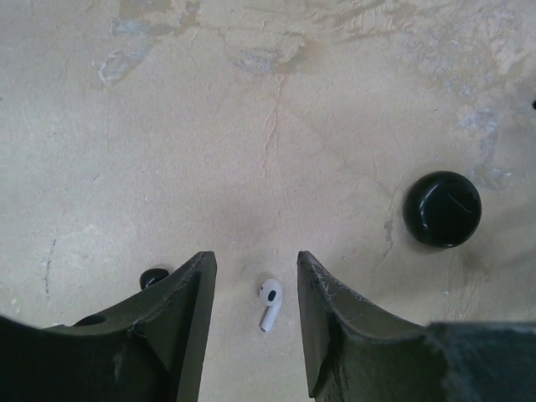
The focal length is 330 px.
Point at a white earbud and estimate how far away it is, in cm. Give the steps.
Position in the image: (270, 293)
Endpoints: (271, 279), (271, 328)
Apparent size = 328 - 279 = 49 px
Real size: about 3.0 cm
Distance from the camera = focal length * real size / apparent size = 330 * 3.0 / 49 = 20.2 cm
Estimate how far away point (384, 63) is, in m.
0.21
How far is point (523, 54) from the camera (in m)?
0.23
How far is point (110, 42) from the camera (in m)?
0.18
